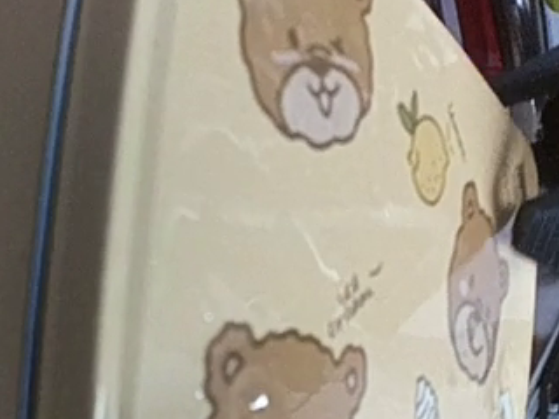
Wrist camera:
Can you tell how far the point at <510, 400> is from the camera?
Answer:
About 7.0 in from the camera.
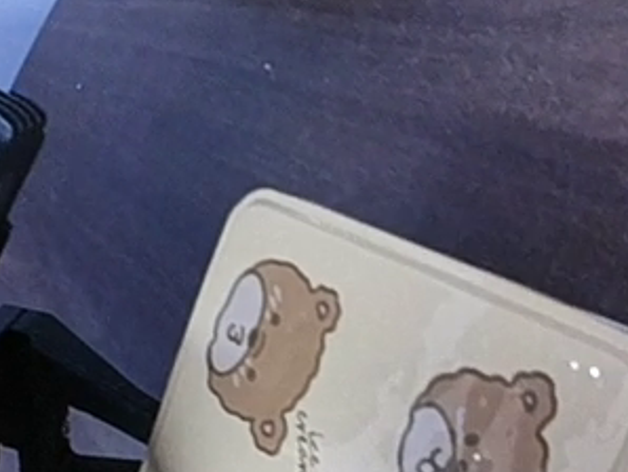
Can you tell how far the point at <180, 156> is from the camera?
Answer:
About 12.3 in from the camera.
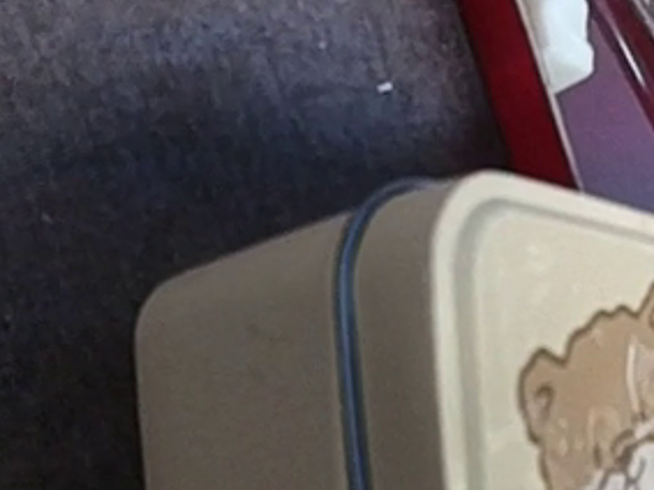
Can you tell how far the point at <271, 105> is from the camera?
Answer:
About 5.5 in from the camera.
